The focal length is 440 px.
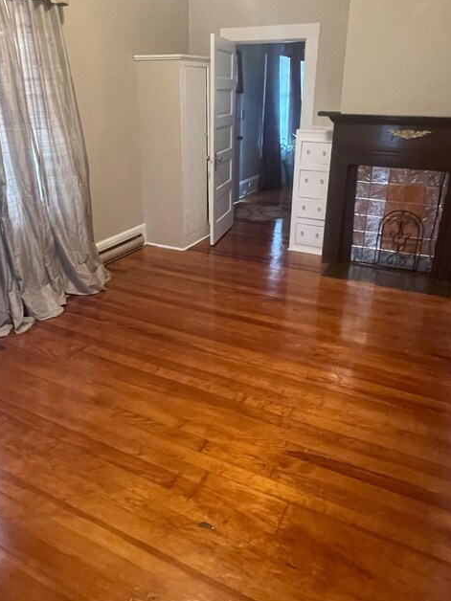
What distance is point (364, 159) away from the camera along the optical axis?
3.41m

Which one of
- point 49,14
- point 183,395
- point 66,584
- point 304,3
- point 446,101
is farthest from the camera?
point 304,3

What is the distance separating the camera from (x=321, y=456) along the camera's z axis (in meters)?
1.88

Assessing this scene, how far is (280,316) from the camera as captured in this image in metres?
3.00

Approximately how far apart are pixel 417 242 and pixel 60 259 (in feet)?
9.14

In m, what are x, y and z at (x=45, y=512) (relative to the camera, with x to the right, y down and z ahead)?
(-0.64, 0.75, 1.64)

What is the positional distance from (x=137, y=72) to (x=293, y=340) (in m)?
2.66

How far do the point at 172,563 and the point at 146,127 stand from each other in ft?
11.1

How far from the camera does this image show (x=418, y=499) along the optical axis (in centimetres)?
170

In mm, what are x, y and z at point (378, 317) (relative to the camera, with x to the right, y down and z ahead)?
(1025, 105, 2985)

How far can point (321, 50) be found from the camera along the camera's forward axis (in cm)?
380

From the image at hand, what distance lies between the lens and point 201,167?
4129 millimetres

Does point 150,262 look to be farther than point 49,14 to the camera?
Yes

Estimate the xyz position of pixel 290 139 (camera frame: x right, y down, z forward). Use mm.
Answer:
(1031, -2563, 6830)

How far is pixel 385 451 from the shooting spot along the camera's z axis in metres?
1.91

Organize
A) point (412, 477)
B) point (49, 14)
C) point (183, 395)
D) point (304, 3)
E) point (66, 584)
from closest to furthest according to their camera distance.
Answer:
point (66, 584) → point (412, 477) → point (183, 395) → point (49, 14) → point (304, 3)

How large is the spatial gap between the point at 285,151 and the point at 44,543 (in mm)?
6307

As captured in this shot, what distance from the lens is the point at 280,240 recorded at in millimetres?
4463

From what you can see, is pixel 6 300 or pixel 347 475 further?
pixel 6 300

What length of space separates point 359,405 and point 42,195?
230 centimetres

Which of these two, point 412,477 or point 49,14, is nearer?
point 412,477

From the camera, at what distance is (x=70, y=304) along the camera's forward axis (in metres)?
3.10

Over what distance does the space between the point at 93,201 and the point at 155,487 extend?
250 cm
